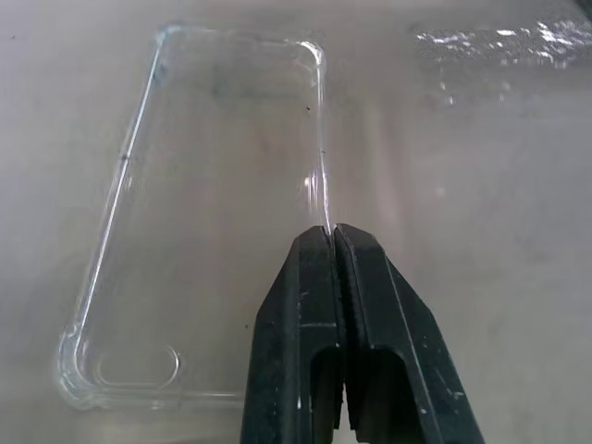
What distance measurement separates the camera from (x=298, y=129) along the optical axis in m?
0.132

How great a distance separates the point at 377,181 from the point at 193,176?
0.204 ft

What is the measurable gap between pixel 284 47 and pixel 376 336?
0.426ft

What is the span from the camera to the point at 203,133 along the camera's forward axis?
12.8 cm

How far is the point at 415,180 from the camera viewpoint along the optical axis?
0.127 meters

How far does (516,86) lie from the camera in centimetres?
15.3

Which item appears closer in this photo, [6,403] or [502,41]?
[6,403]

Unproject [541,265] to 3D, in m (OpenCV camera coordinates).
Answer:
(0.078, 0.014, 0.115)

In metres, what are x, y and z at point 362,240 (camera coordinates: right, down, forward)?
(0.015, 0.004, 0.084)

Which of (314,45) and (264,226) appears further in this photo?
(314,45)

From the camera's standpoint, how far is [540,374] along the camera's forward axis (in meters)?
0.100

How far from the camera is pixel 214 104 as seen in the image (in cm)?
13.4

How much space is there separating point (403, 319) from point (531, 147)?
4.46 inches

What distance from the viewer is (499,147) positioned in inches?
5.38

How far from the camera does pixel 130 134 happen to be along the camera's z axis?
126 millimetres

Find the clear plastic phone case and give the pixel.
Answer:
(185, 185)

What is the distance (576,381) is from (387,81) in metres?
0.120
